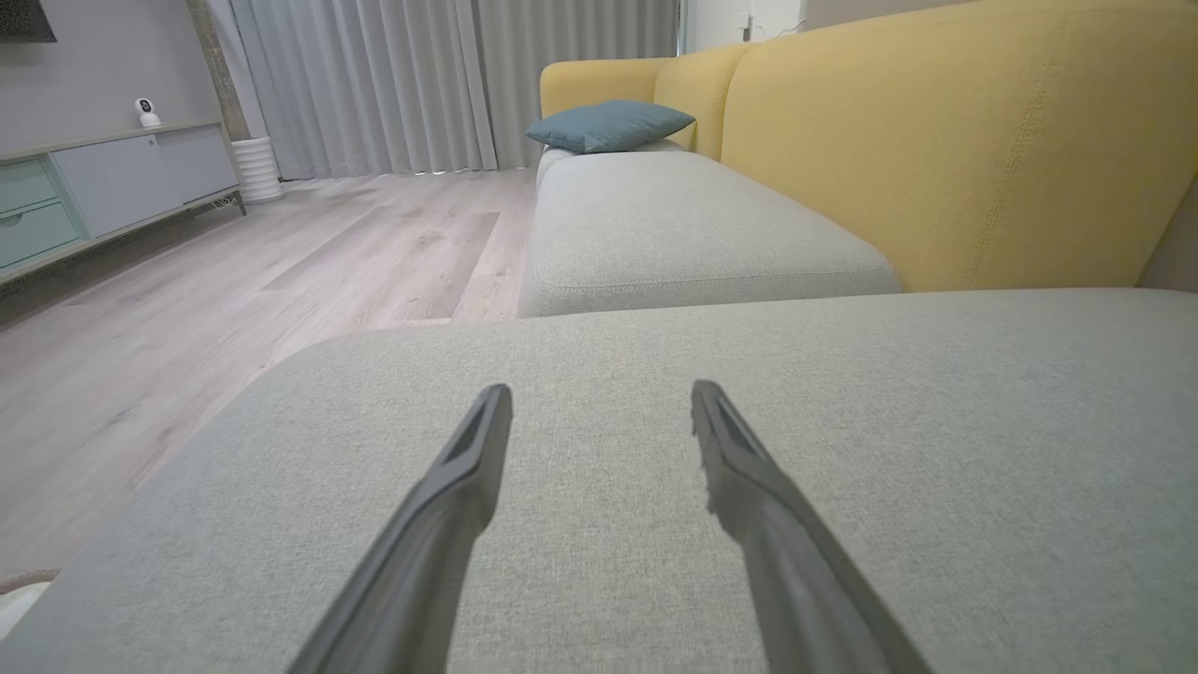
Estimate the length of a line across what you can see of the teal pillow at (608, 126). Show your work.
Actual size ≈ 65.5 cm
Edges: (525, 134), (694, 118)
Apparent size = √((694 - 525)² + (134 - 118)²) = 170 px
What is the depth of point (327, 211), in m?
2.552
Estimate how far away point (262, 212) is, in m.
2.554
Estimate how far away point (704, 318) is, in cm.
44.0
